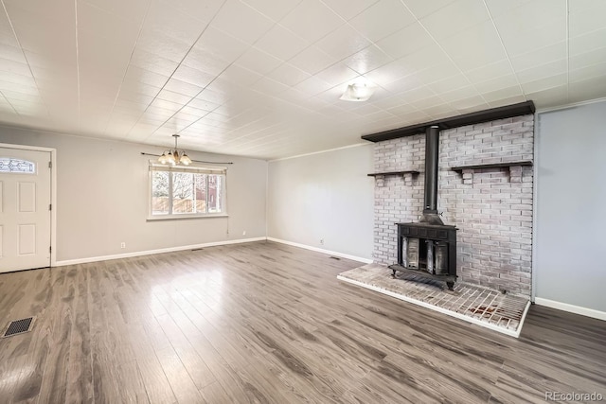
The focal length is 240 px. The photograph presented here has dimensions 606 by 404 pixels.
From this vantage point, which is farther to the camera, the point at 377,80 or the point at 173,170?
the point at 173,170

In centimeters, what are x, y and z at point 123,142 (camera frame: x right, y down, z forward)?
(-409, -136, 556)

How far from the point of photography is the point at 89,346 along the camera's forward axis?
2285 millimetres

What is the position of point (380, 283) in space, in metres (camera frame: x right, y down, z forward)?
(1.24, 1.30, 3.91)

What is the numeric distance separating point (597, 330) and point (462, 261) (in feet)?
4.91

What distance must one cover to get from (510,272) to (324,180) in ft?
13.3

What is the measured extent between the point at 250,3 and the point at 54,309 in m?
4.05

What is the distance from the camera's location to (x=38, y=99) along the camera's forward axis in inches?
124

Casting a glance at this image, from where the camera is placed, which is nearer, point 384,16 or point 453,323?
point 384,16

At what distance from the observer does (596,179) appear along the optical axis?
3.01m

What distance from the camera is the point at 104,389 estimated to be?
1.78 meters

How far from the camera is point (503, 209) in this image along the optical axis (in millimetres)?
3611

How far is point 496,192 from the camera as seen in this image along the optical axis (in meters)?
3.68

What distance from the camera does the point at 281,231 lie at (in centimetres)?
770

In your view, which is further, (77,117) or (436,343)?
(77,117)

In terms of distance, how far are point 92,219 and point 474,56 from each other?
6.97 metres

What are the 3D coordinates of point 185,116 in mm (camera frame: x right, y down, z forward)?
(-1841, -1331, 3814)

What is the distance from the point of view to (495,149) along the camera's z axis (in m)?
3.67

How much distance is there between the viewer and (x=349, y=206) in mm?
5742

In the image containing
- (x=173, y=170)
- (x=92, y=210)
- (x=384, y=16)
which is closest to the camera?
(x=384, y=16)

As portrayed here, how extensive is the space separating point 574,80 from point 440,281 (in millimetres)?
2940

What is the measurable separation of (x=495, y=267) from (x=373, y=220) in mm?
2170

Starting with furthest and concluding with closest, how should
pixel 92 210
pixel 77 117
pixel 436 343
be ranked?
pixel 92 210
pixel 77 117
pixel 436 343
